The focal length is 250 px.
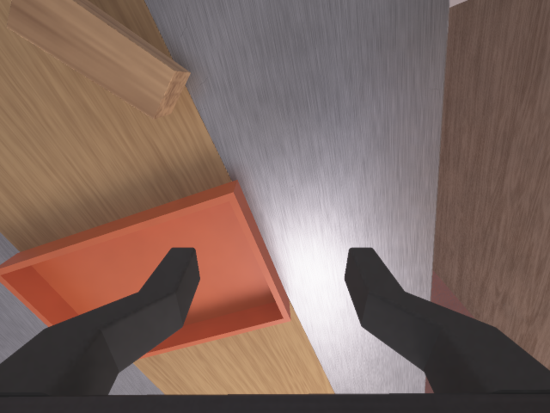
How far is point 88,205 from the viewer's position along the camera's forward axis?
0.678 feet

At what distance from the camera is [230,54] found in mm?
163

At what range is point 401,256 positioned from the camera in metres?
0.24

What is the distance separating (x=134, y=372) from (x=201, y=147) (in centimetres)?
29.2

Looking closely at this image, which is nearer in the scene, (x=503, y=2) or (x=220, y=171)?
(x=220, y=171)

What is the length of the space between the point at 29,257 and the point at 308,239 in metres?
0.23

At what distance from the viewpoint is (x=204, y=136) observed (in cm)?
18.4

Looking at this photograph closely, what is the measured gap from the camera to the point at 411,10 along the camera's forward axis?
0.509ft

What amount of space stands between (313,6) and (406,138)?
108mm

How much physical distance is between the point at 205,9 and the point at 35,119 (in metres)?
0.14

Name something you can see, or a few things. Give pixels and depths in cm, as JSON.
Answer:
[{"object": "tray", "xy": [137, 255], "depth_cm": 22.5}]

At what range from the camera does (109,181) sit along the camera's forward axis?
0.20m

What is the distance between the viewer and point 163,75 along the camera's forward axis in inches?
5.50

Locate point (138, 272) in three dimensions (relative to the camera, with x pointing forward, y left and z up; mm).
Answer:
(234, 125, -60)

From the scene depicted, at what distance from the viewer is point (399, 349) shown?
0.247 feet

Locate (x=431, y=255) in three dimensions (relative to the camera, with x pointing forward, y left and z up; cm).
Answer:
(23.7, -14.6, -4.5)

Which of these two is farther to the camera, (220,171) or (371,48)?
(220,171)

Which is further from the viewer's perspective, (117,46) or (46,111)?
(46,111)
